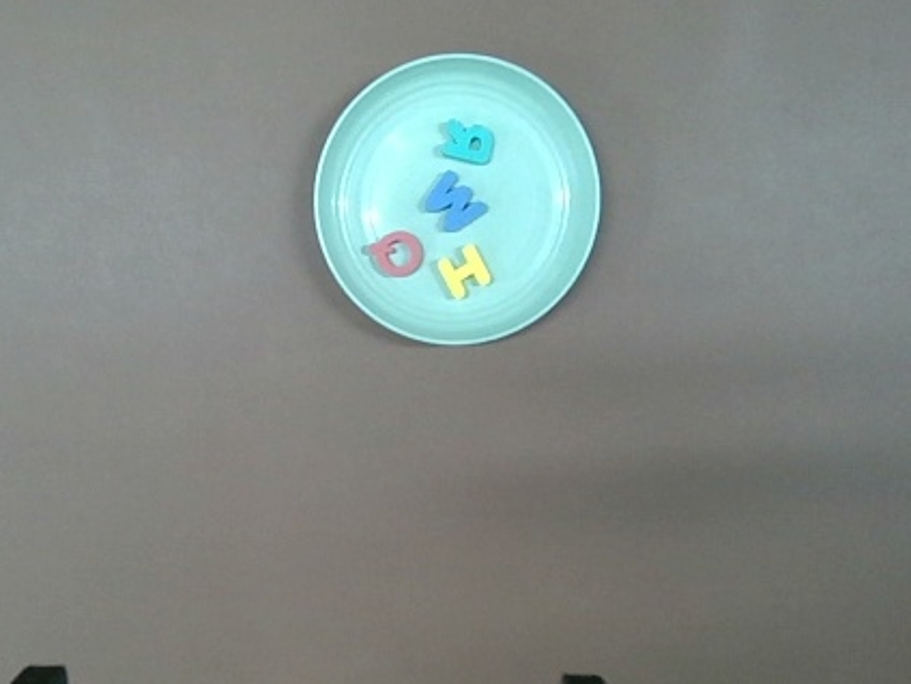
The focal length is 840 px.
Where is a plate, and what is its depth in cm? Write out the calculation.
Pixel: (383, 166)
Endpoints: (457, 54), (457, 345)
Size in the image = 345 − 54 = 291 px
Actual size ≈ 20.0 cm
Distance = focal length × actual size ÷ size in the image = 840 × 20.0 ÷ 291 = 57.7 cm
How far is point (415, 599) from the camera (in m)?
0.65
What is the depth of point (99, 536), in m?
0.64
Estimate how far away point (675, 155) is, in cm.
59.8
